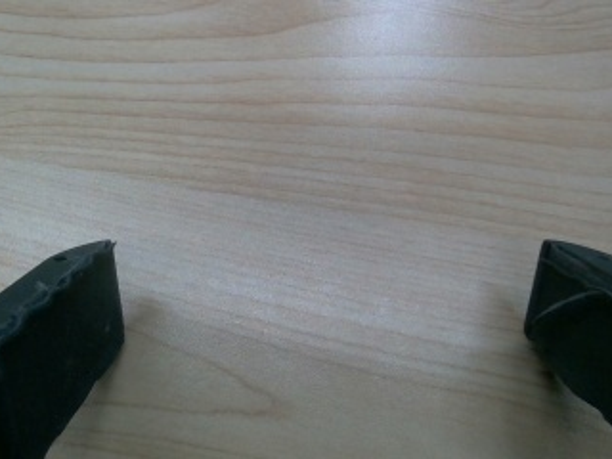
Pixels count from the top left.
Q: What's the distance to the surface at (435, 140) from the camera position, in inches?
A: 5.0 inches.
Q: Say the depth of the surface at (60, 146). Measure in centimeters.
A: 12.6 centimeters.
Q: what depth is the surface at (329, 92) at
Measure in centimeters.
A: 13.4 centimeters.
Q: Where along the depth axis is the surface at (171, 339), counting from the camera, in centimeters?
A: 10.0 centimeters.
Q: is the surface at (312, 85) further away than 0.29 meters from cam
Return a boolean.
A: False
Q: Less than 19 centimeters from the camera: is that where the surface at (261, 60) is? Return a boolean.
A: True
